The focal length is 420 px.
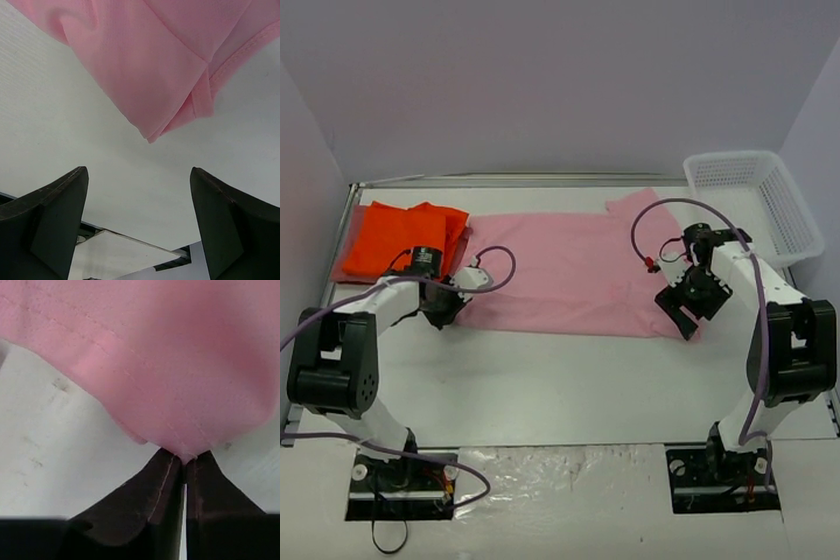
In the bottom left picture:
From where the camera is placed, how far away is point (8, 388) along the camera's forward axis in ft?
0.526

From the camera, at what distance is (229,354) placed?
129 millimetres

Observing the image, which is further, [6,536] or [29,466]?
[29,466]

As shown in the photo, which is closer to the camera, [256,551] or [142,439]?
[256,551]

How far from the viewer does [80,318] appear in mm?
134

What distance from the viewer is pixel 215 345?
5.08 inches

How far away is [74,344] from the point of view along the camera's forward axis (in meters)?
0.138

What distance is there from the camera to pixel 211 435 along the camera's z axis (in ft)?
0.466

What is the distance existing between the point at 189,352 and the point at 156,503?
5.9cm

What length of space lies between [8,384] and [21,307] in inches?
1.38

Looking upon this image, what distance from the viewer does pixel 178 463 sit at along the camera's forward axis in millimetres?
118

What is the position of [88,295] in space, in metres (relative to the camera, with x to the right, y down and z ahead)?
(-0.016, -0.038, 0.130)

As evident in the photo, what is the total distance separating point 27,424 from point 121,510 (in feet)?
0.298

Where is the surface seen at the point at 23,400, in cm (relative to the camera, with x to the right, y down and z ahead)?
(-4.2, -0.7, 16.1)

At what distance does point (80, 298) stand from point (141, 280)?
2.0cm

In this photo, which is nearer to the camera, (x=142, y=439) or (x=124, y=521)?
(x=124, y=521)

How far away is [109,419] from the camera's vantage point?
0.511ft

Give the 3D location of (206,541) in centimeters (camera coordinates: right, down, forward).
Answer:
(0.5, 1.0, 3.3)

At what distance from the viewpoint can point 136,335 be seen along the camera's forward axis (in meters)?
0.133

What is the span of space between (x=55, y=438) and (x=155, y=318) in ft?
0.212

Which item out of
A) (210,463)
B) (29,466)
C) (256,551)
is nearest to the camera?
(256,551)

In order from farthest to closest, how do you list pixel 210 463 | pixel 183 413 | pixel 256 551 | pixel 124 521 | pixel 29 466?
pixel 29 466 → pixel 183 413 → pixel 210 463 → pixel 124 521 → pixel 256 551
